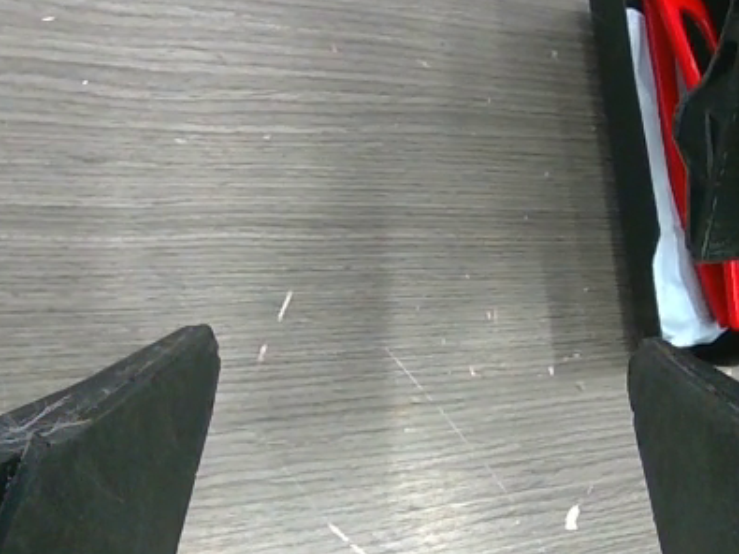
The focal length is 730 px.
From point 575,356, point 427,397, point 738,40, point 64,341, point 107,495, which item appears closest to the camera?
point 107,495

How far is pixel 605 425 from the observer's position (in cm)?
28.6

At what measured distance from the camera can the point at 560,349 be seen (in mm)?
283

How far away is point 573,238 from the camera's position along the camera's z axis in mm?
290

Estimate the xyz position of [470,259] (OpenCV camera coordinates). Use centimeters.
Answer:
(3.8, -0.7, 27.3)

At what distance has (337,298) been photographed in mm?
254

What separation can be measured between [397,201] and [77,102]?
109mm

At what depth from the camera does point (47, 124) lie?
229 mm

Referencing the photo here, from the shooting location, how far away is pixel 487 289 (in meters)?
0.274

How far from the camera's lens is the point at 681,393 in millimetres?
116

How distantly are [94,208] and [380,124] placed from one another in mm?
101

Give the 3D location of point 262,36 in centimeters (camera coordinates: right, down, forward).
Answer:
(-3.7, -8.3, 25.5)

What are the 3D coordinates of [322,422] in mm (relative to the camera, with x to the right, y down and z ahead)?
(-15, 49, 248)

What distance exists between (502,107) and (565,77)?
3.5 cm

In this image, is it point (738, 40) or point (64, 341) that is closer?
point (738, 40)

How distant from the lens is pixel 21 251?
0.733ft

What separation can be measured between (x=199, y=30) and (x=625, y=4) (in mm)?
176

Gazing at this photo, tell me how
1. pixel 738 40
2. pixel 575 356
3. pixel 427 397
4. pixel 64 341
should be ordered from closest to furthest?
pixel 738 40 < pixel 64 341 < pixel 427 397 < pixel 575 356

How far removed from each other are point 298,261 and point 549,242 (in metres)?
0.102

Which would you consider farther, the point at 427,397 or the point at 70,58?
the point at 427,397

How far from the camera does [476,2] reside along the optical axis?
0.286 meters

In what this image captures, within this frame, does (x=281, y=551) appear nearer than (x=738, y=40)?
No

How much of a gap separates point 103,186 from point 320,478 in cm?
11.6
